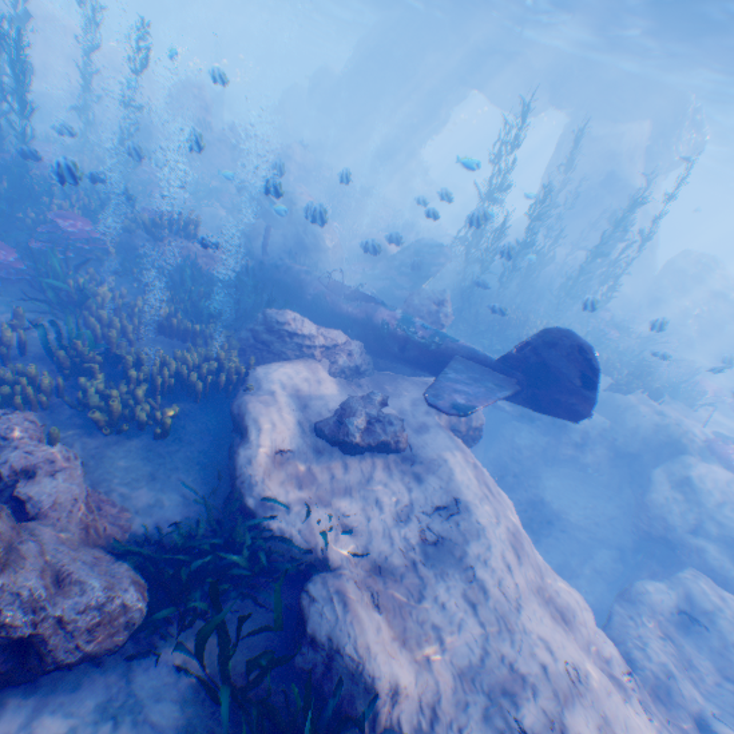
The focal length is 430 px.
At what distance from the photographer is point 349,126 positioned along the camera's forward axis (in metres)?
36.2

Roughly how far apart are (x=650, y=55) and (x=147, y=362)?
2746cm

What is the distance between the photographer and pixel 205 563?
5329 mm

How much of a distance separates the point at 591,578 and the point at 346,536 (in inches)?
469

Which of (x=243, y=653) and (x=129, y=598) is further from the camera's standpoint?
(x=243, y=653)

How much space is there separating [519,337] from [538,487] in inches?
222

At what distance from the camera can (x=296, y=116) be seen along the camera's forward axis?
1650 inches

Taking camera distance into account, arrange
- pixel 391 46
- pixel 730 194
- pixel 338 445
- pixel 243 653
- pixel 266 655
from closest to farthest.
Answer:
pixel 266 655, pixel 243 653, pixel 338 445, pixel 391 46, pixel 730 194

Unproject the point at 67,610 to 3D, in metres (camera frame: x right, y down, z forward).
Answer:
(-2.76, 2.24, 3.79)

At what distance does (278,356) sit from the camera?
9875 mm

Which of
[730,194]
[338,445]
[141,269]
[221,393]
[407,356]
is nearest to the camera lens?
[338,445]

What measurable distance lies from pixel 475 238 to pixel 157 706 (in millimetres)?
17539

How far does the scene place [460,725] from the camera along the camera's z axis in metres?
4.71

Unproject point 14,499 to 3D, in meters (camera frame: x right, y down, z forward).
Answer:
(-3.80, 1.43, 4.42)

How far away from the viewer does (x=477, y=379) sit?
29.3 ft

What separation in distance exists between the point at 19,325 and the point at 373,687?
29.4 feet

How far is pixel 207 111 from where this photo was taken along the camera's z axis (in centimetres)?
2287

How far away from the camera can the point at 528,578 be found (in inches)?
262

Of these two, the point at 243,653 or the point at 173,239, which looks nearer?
the point at 243,653

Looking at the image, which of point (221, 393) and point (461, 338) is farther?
point (461, 338)

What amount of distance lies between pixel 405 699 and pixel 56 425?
6463mm

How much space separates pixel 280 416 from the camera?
25.1 ft

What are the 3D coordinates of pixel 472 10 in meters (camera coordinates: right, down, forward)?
(5.97, -20.36, 24.98)
